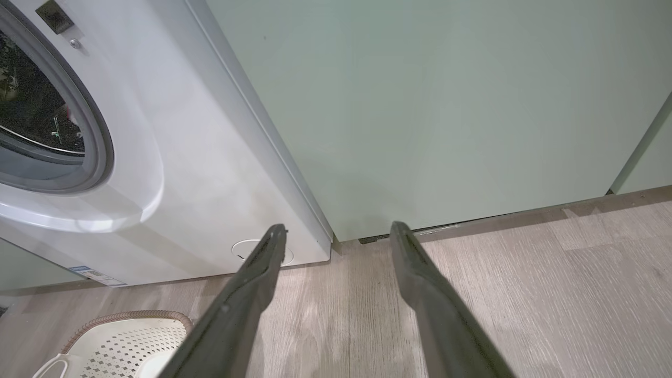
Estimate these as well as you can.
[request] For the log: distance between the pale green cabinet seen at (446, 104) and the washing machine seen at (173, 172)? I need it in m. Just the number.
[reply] 0.323
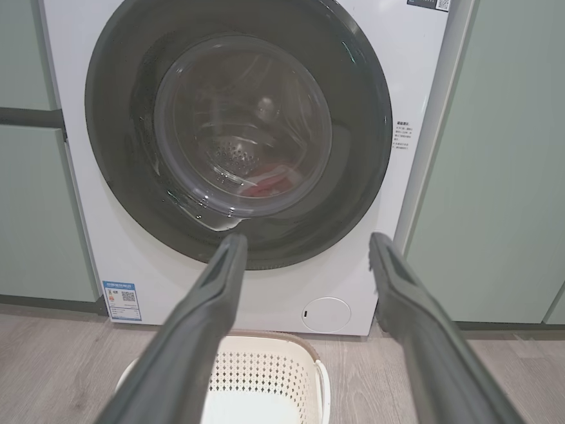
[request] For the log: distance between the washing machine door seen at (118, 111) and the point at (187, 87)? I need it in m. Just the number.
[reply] 0.114
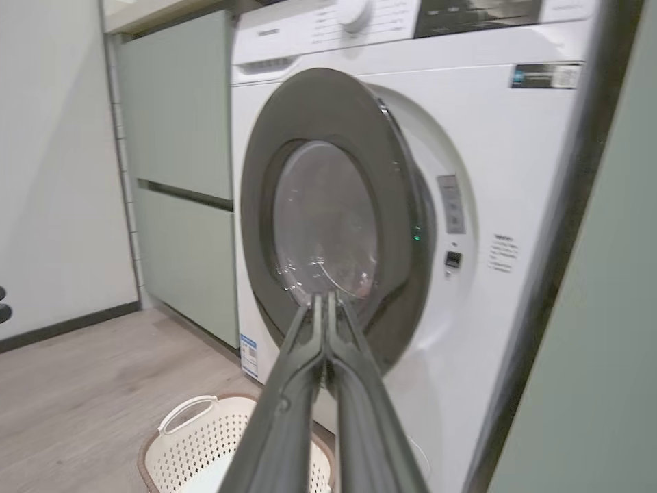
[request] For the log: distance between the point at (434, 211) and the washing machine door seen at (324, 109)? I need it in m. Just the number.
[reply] 0.237
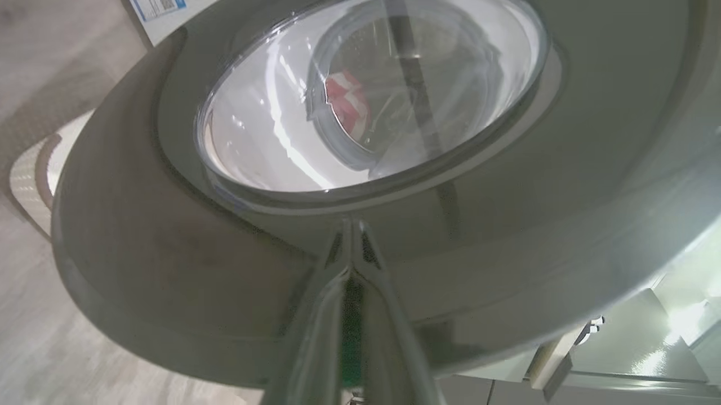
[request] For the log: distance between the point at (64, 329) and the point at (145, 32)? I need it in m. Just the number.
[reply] 0.546
